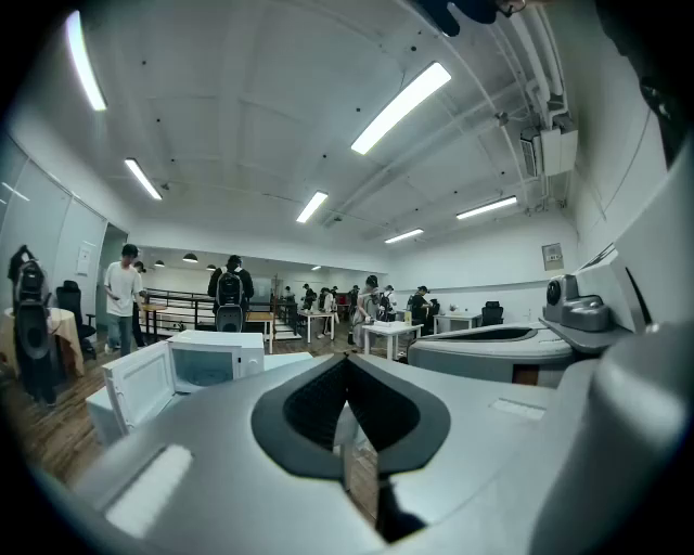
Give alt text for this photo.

Fisheye view of people working at tables in a bright white room, with grey equipment and an open white microwave up front.

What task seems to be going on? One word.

Unclear

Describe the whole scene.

A fisheye view shows a large white room with bright strip lights and exposed pipes on the ceiling. Several people, some wearing caps or backpacks, stand around small tables on a wood-look floor. Pale grey machine-like surfaces fill the foreground, with a white appliance standing open at the left.

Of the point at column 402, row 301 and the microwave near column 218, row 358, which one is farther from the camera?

the point at column 402, row 301

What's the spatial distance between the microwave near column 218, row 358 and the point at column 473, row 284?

approx. 5.30 m

